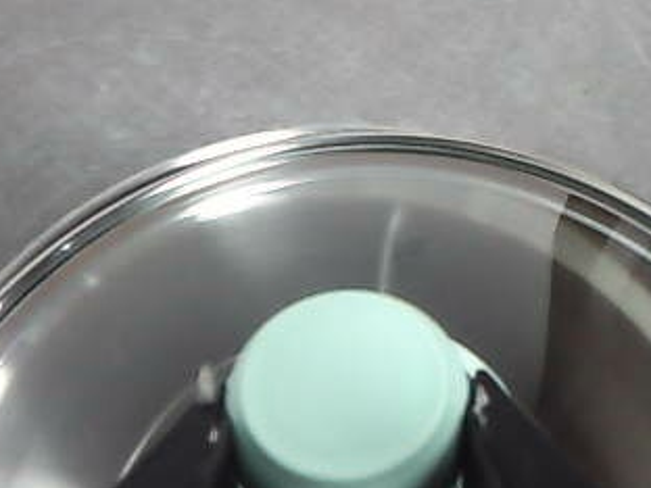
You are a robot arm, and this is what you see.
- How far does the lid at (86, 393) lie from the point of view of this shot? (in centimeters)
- The lid at (86, 393) sits 17.4 cm from the camera.
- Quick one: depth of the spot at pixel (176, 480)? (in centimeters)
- Along the camera's viewing axis, the spot at pixel (176, 480) is 9.7 cm out.
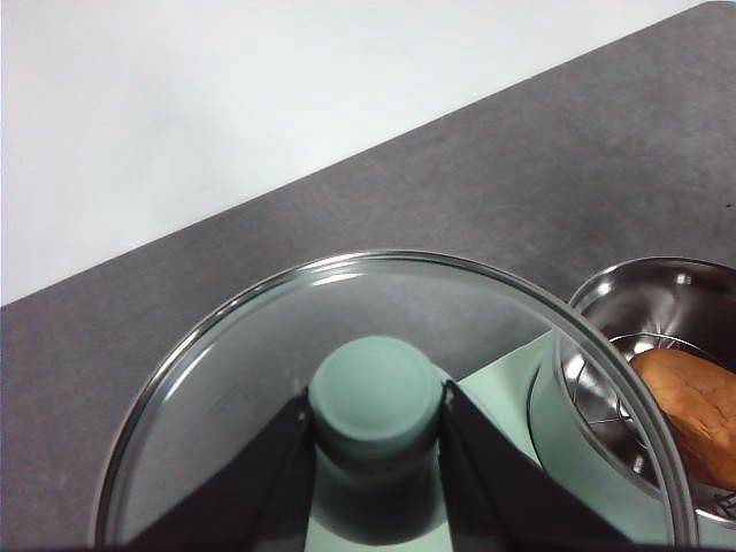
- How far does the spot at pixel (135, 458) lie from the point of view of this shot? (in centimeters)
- The spot at pixel (135, 458) sits 15.6 cm from the camera.
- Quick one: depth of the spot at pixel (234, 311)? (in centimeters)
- Along the camera's viewing axis, the spot at pixel (234, 311) is 18.2 cm out.
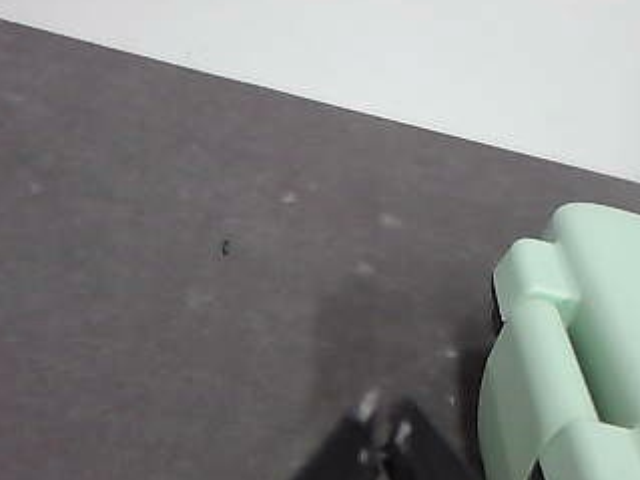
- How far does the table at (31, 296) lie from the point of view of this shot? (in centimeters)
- The table at (31, 296) sits 40.4 cm from the camera.
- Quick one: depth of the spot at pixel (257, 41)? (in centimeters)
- Along the camera's viewing axis, the spot at pixel (257, 41) is 71.9 cm out.
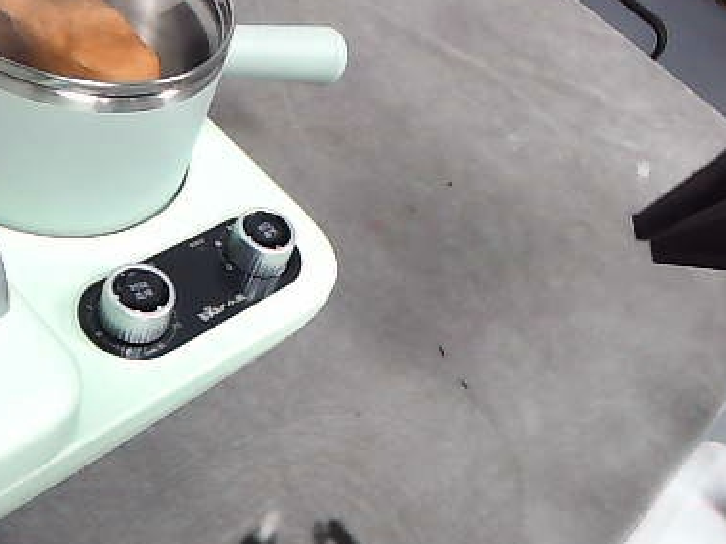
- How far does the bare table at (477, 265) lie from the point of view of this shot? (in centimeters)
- The bare table at (477, 265) sits 62.0 cm from the camera.
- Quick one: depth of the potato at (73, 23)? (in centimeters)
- Along the camera's viewing axis, the potato at (73, 23) is 39.7 cm out.
